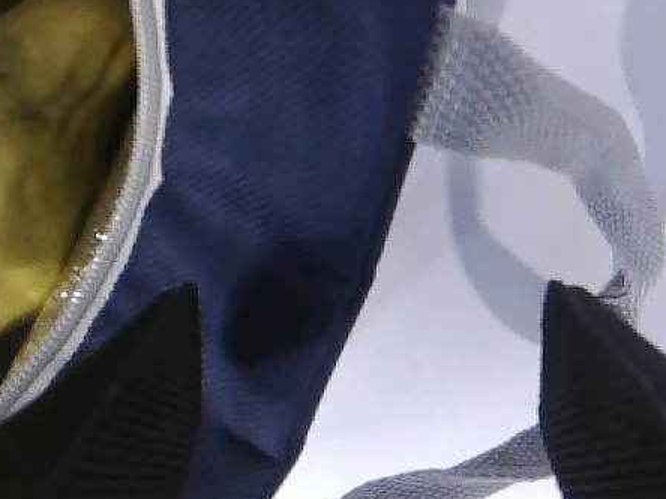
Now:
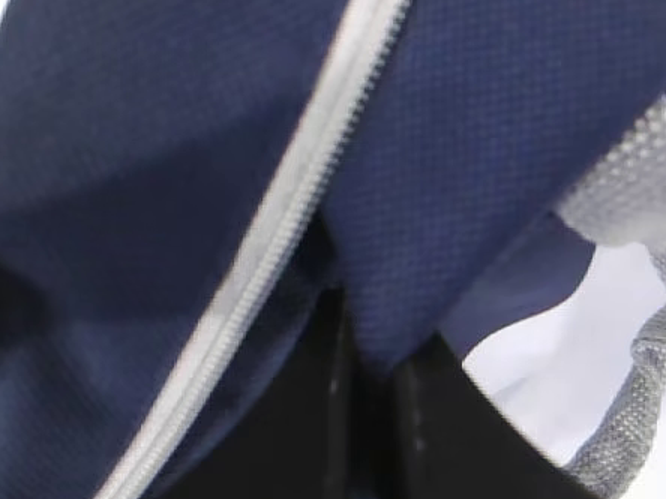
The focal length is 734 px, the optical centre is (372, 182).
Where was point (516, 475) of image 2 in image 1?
on the gripper
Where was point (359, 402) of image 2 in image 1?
on the gripper
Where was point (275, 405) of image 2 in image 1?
on the gripper
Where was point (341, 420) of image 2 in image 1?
on the gripper
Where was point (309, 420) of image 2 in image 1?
on the gripper
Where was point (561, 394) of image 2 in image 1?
out of view
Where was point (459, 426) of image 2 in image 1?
on the gripper
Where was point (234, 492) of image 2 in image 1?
on the gripper
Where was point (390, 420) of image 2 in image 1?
on the gripper
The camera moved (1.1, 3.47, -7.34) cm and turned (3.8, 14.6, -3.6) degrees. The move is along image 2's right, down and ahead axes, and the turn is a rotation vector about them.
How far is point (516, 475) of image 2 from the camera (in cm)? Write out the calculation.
Match in image 1: it moves with the camera, so can't triangulate
Estimated depth ≈ 7.0 cm
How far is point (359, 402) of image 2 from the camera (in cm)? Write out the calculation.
Match in image 1: it moves with the camera, so can't triangulate
Estimated depth ≈ 9.8 cm
